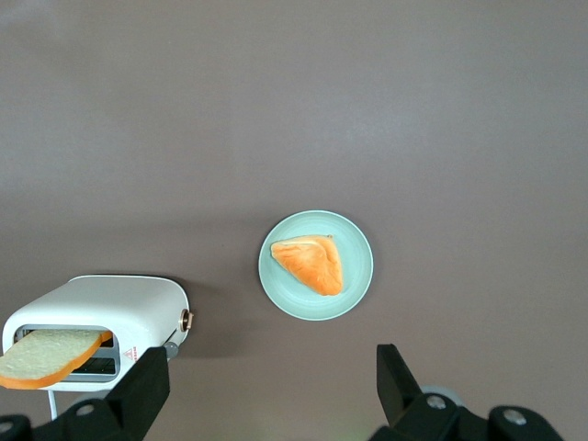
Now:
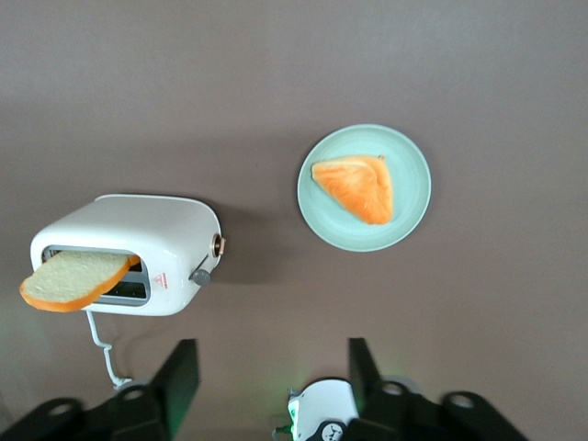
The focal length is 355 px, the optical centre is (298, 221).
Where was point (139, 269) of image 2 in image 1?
[110, 344]
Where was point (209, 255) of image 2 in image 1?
[177, 330]
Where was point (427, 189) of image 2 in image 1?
[370, 263]
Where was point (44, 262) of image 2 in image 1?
[16, 342]
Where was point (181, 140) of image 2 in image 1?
[155, 225]
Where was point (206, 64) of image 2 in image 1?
[179, 162]
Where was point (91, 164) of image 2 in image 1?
[68, 248]
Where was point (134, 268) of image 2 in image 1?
[106, 344]
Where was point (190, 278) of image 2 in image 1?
hidden
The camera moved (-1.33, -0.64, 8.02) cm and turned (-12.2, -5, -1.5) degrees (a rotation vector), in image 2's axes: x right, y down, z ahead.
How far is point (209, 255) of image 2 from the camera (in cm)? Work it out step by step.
Match in image 1: (177, 330)
Lens distortion: small
Corrected for the turn = (177, 330) rotated by (12.2, 5, 1.5) degrees = (213, 247)
Disparity in y = 247 - 255 = -8 px, too small to triangulate
Estimated depth ~ 55.4 cm
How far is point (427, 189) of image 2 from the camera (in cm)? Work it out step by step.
Match in image 1: (370, 263)
Lens distortion: small
Corrected for the turn = (370, 263) rotated by (12.2, 5, 1.5) degrees = (403, 189)
Disparity in x = 403 - 427 = -24 px
Pixels from centre = 403 - 298 = 105 px
Depth = (focal length * move right - pixels from centre * move ahead) / disparity = (355 * (-1.33) - 105 * 8.02) / (-24) = (-472.15 - 842.1) / (-24) = -1314.25 / (-24) = 54.8 cm
